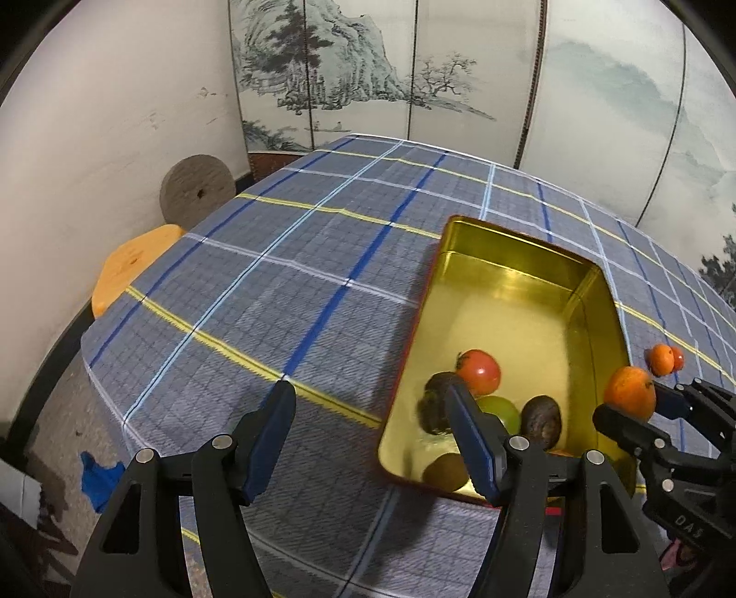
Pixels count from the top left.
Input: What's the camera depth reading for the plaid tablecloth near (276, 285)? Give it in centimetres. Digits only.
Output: 26
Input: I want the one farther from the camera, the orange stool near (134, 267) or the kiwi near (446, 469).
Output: orange stool
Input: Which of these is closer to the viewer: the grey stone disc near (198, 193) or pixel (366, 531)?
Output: pixel (366, 531)
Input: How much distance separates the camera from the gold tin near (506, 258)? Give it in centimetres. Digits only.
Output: 26
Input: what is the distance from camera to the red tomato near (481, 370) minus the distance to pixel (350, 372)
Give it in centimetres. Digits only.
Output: -3
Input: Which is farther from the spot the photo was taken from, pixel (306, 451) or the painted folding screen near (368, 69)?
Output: painted folding screen near (368, 69)
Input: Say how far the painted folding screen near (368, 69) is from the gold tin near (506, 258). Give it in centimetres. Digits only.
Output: 110
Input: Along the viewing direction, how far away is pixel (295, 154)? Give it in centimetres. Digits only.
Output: 130
